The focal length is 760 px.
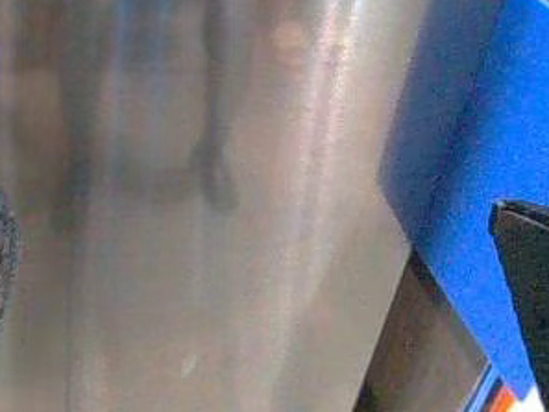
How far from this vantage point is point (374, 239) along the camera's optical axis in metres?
0.601

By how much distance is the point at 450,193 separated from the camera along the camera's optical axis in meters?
0.620

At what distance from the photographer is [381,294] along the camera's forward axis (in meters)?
0.654

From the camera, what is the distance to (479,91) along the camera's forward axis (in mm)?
563

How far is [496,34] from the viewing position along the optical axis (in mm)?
539

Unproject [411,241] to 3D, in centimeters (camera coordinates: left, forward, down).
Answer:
(-10.6, 61.7, 2.8)

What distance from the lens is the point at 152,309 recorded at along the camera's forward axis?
0.588m

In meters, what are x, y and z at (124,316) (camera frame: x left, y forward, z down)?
(0.118, 0.585, 0.087)

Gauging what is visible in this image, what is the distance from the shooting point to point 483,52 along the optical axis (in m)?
0.508

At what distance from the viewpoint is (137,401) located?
2.207 ft

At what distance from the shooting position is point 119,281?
0.560m
